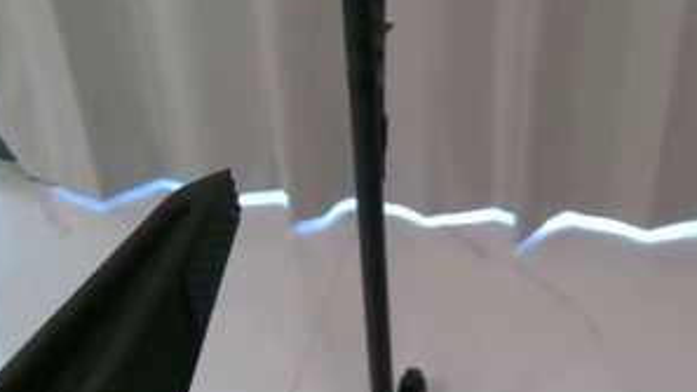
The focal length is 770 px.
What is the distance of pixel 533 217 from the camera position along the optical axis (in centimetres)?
136.8

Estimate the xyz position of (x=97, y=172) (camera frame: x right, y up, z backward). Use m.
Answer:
(-0.460, 0.042, -1.514)

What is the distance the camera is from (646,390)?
1048 mm

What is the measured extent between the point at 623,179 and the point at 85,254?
37.80 inches

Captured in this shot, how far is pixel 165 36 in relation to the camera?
1.391 m

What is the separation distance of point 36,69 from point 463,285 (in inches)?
33.66

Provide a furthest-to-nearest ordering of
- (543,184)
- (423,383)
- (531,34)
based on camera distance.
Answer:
1. (543,184)
2. (531,34)
3. (423,383)

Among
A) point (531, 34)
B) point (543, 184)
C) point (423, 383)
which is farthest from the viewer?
point (543, 184)

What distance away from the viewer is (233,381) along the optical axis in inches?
44.16

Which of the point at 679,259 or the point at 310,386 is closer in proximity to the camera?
the point at 310,386

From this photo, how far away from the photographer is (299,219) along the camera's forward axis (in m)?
1.458

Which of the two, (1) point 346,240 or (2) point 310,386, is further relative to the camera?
(1) point 346,240

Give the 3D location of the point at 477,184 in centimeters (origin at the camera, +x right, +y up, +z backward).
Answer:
(24.4, 2.1, -140.8)

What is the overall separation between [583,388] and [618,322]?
16.5 cm

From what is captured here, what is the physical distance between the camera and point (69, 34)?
140.2cm

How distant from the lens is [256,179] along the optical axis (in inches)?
58.76

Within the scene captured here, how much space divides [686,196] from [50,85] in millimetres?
1171

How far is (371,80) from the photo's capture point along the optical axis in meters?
0.564

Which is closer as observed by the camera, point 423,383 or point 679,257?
point 423,383

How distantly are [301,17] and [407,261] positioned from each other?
0.453 m

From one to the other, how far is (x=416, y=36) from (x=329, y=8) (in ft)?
0.492

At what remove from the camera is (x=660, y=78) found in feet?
3.978

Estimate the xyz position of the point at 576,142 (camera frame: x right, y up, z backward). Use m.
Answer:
(0.408, 0.096, -1.321)
